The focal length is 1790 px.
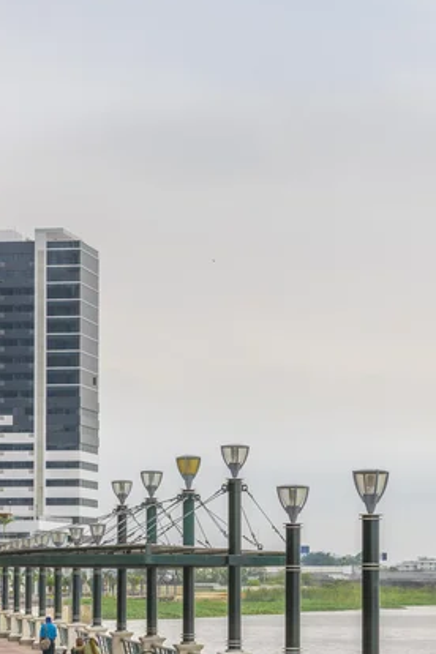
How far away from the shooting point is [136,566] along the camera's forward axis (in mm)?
32828

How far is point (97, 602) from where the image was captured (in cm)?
5286

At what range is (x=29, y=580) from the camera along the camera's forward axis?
6434 centimetres

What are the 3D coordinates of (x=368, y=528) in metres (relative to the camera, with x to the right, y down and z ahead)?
(2.13, 2.85, 25.21)

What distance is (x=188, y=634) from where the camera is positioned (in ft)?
117

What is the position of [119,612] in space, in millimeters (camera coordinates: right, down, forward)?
(-2443, 7053, 44041)

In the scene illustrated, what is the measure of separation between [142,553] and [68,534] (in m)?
19.4

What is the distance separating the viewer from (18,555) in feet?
126

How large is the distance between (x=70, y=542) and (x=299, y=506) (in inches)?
932

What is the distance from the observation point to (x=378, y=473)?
25.1 meters

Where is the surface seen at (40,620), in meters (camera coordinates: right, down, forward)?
(-6.24, 10.28, 62.46)

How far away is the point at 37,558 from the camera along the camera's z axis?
1412 inches

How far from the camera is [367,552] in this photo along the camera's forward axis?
82.9ft

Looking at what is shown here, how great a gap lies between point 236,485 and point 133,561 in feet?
8.65

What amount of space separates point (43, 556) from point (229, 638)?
5285 millimetres

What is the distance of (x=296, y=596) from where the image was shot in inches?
1154
